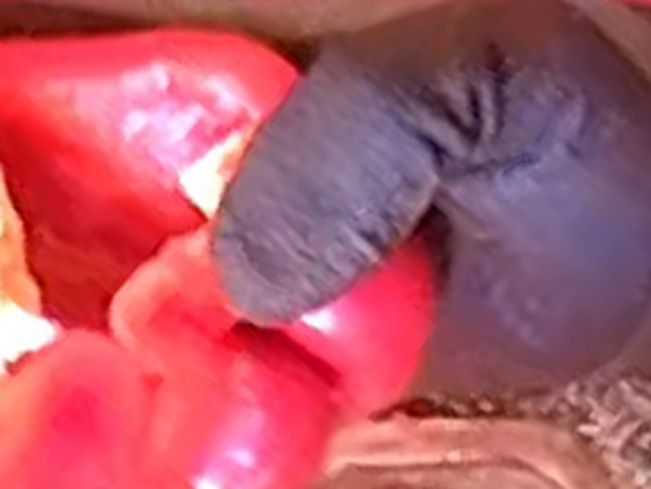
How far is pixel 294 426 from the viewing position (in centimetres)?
31.5

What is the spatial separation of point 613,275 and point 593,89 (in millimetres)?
45

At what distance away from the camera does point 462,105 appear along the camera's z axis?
0.955 feet

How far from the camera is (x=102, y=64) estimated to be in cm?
32.1

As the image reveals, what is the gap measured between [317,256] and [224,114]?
0.133 ft

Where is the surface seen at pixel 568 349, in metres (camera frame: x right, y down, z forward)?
(0.048, 0.021, 0.346)

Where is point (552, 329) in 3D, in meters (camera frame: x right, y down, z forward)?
(0.044, 0.016, 0.343)

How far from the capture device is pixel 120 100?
1.063ft

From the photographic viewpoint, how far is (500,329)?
34.6 cm

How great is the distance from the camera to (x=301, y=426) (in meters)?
0.32

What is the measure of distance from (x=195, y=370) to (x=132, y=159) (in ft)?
0.15

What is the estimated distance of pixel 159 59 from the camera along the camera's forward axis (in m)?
0.32

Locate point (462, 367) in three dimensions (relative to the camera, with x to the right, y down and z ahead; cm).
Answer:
(2.7, 2.5, 35.1)

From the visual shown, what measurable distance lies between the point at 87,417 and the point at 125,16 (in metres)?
0.08

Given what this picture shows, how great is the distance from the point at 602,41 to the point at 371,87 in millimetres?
46

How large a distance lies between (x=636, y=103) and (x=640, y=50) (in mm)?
11

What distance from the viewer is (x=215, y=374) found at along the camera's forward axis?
30.9 cm

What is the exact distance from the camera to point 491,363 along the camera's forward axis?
0.35 metres
